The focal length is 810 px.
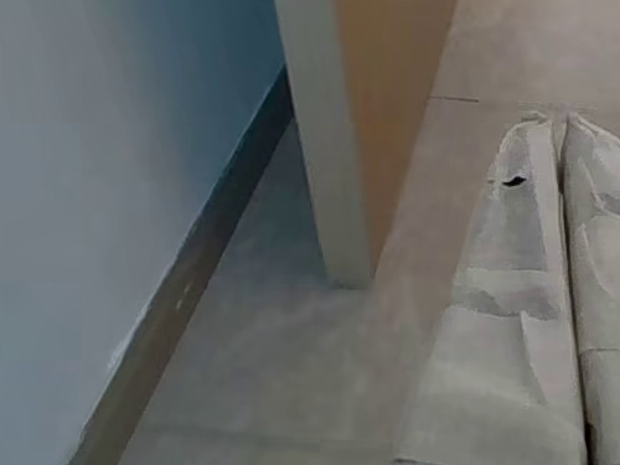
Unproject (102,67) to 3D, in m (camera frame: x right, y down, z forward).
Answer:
(-0.188, -0.156, 0.800)

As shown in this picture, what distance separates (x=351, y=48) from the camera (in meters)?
0.79

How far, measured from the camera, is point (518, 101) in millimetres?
1221

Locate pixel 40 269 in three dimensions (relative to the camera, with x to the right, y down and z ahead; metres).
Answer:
(-0.221, 0.030, 0.746)

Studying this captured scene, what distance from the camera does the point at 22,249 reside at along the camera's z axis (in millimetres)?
721

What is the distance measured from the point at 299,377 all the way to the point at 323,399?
4.2 cm

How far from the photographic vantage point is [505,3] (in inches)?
57.35

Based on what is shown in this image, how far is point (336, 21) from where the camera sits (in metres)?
0.74

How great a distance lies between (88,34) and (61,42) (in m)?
0.04

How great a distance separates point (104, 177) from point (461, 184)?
49.2 cm

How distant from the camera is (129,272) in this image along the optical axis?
2.909 feet

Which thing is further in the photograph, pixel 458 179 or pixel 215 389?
pixel 458 179

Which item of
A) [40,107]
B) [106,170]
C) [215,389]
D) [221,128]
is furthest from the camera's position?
[221,128]

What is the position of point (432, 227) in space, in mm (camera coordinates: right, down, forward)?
(162, -7, 1059)

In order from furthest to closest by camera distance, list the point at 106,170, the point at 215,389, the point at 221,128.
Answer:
the point at 221,128 > the point at 215,389 > the point at 106,170

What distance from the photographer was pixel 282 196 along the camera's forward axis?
1.14m

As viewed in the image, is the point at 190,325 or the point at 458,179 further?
the point at 458,179

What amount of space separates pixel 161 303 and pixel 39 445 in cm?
22.5

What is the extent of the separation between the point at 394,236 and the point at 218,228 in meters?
0.22

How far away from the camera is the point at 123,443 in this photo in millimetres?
887

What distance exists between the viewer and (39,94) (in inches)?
28.08

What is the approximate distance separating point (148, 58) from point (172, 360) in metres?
0.34

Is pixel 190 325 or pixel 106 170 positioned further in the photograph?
pixel 190 325
